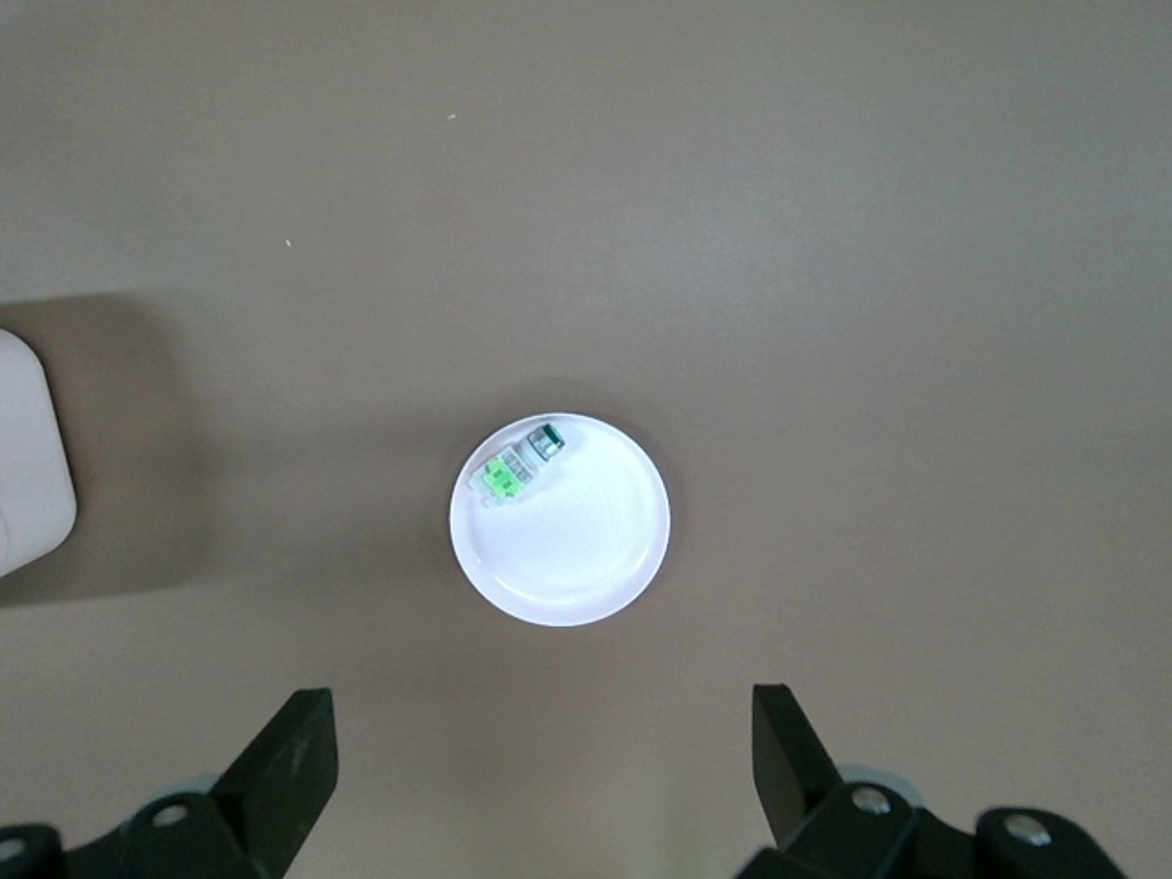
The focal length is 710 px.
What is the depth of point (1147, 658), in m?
0.63
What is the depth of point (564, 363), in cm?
59.0
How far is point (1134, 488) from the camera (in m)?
0.60
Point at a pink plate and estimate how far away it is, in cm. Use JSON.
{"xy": [586, 550], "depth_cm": 61.3}
